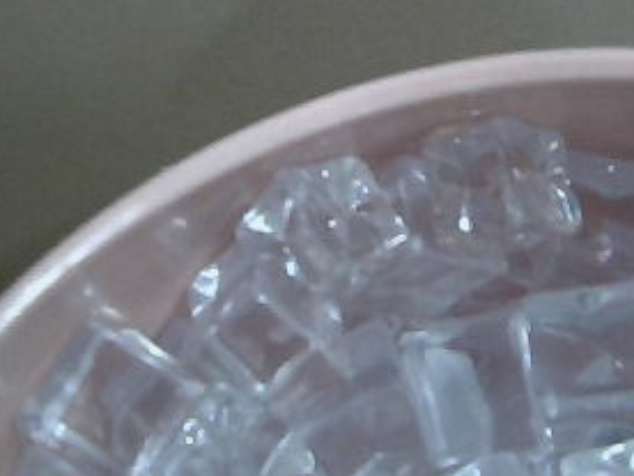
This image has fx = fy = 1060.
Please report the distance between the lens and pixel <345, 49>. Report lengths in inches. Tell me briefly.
Looking through the camera, pixel <345, 49> is about 8.5in away.
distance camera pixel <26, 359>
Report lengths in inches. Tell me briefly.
The z-distance from the camera to pixel <26, 359> is 6.2in.
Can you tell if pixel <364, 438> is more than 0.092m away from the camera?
yes
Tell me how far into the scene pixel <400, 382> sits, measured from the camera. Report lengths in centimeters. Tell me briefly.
The depth of pixel <400, 382> is 17.9cm.
